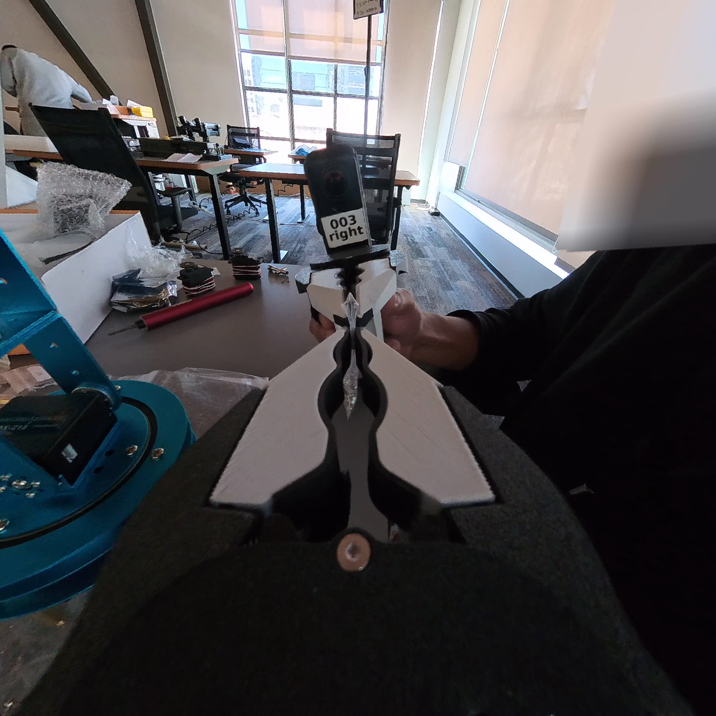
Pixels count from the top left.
(1) Find the depth of the point at 575,471. I need it in inches. Round it.
Solution: 10 inches
(2) Quick one: depth of the point at 77,49? I need it in inches. Round it.
Solution: 172 inches
(3) Along the camera's viewing axis, how much farther is the point at 595,391 than the point at 548,691? I need it in inches. Round it.
Solution: 8 inches
(4) What depth would a depth sensor at the camera report for the point at 327,156? I need it in inches. Round it.
Solution: 9 inches
(5) Estimate the camera's range to the point at 465,136. I need it in inches. Round it.
Solution: 153 inches
